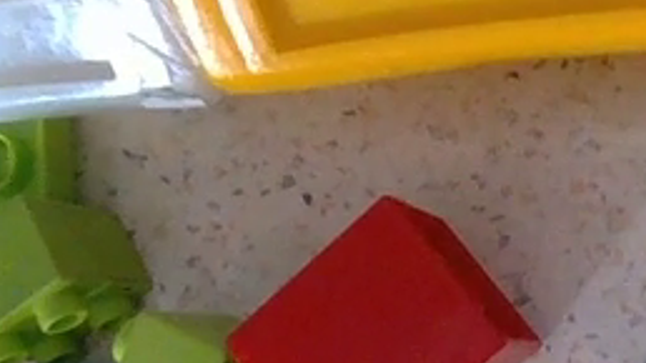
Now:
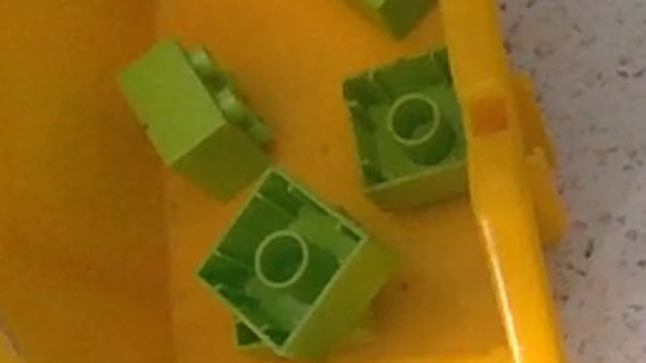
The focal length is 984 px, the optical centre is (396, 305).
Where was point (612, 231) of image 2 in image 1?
out of view
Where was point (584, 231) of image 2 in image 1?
out of view
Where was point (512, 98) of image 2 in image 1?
out of view
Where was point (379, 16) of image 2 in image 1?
out of view
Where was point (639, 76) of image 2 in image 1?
out of view
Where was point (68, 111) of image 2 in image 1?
out of view
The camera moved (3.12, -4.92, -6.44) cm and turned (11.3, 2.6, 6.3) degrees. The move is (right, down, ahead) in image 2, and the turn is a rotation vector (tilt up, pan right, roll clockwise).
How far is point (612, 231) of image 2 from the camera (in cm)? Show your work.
In image 1: out of view, so can't triangulate
Depth ≈ 24.4 cm
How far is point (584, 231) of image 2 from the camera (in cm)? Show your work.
In image 1: out of view, so can't triangulate
Depth ≈ 24.6 cm
